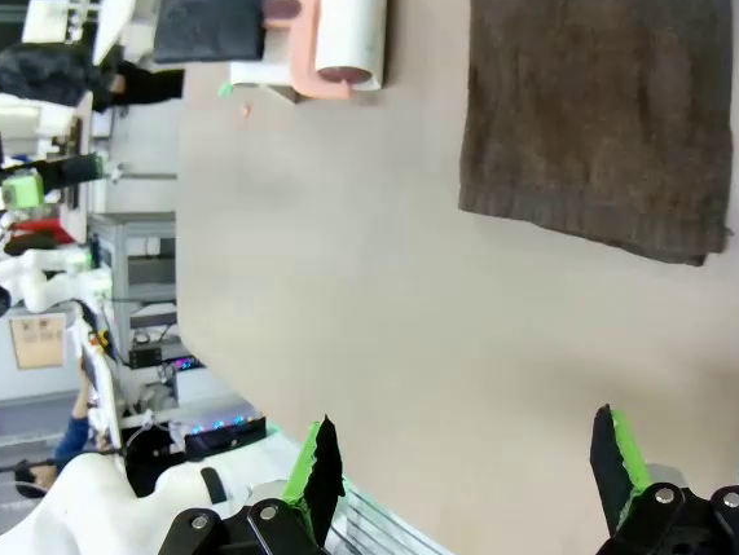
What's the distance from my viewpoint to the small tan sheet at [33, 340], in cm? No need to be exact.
223 centimeters, roughly.
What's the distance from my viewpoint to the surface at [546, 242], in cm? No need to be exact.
26 centimeters, roughly.
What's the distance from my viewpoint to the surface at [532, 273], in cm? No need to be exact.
27 centimeters, roughly.
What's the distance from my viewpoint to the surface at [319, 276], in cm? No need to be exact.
43 centimeters, roughly.
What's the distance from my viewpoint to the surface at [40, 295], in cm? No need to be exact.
159 centimeters, roughly.
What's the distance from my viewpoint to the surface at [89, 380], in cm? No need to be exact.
215 centimeters, roughly.
